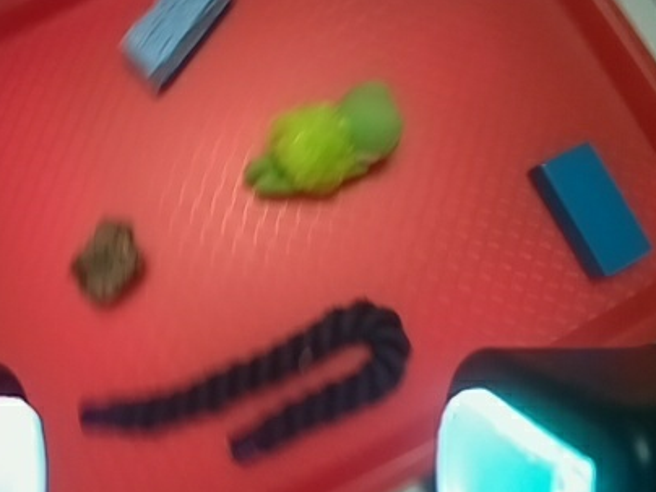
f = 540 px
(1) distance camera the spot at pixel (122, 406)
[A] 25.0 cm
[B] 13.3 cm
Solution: [A] 25.0 cm
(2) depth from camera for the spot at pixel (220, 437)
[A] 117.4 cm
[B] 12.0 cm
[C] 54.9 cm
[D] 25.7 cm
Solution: [D] 25.7 cm
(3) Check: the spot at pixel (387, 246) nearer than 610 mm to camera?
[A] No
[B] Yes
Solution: [B] Yes
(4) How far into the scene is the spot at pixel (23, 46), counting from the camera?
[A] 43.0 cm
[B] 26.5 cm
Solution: [B] 26.5 cm
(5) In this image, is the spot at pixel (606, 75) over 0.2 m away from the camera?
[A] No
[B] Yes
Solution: [B] Yes
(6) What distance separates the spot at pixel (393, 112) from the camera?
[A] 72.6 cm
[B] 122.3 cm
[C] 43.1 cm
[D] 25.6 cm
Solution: [D] 25.6 cm
